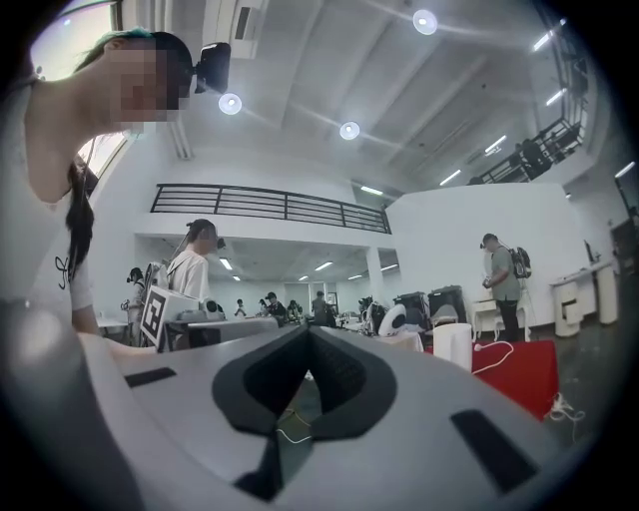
Is the point at (178, 213) or the point at (282, 116) the nearer one?
(1) the point at (282, 116) (2) the point at (178, 213)
-> 2
I'd like to know the distance between the point at (243, 235) and the point at (364, 232).
(1) 5.92 m (2) 2.83 m (3) 12.38 m (4) 1.35 m
-> 2
Estimate the true distance between the point at (241, 241) and the point at (277, 149).
(1) 2.78 m (2) 1.46 m (3) 5.31 m (4) 0.76 m
-> 1
So how far away from us is the point at (290, 228) in this picture?
(1) 3.12 m (2) 4.64 m
-> 1
Straight-line distance, the point at (290, 228) to the point at (178, 213)?
(1) 2.45 m (2) 1.21 m (3) 0.59 m
-> 1
The point at (277, 149): less than 7.6 m from camera?
(1) Yes (2) No
-> 1
How far is the point at (241, 241) from me, looking through this camera?
(1) 19.80 m (2) 10.47 m (3) 2.93 m (4) 5.54 m
-> 3
What is the depth separation between the point at (243, 235) and the point at (364, 232), the farther of the two?
(1) 0.44 m (2) 0.63 m (3) 0.89 m
-> 3
